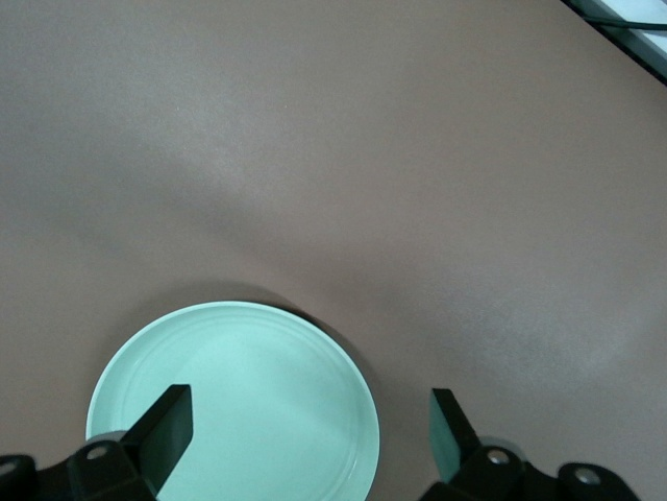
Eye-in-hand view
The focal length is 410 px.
Tell me the distance from the viewpoint to pixel 440,127.
The camera is 286 mm from pixel 440,127.

Distance between pixel 139,57 and pixel 23,140 please
They're about 98 mm apart.

How far does the camera sit from pixel 139,57?
The depth is 272 mm.

Distance, pixel 446,152 to pixel 341,69?
~94 mm

Checking: how far is pixel 75,380 from my camera right now?
Depth: 295 mm.

Say how far pixel 477,214 is from pixel 75,380.
~319 mm

Estimate depth: pixel 446,152.
Roughly 288 mm.

